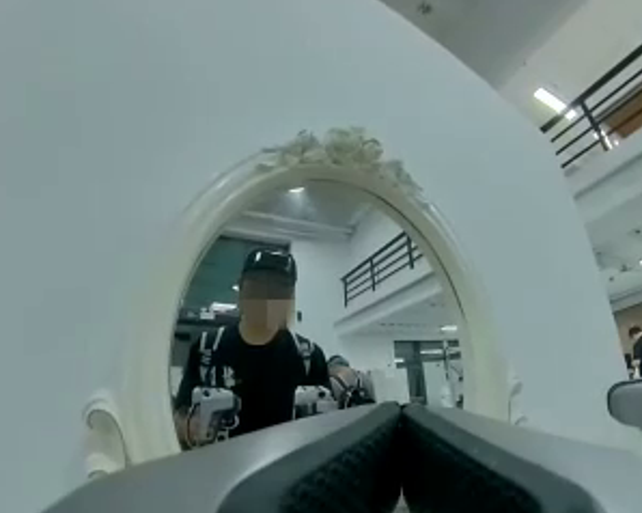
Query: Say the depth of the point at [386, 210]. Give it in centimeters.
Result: Looks like 56.8 cm.
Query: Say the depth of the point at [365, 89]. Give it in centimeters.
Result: Looks like 69.6 cm.
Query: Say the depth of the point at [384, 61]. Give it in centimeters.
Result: Looks like 78.9 cm.
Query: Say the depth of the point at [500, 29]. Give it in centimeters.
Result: Looks like 348.0 cm.
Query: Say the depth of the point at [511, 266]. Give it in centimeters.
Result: Looks like 61.8 cm.
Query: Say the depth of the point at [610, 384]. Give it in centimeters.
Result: Looks like 61.9 cm.
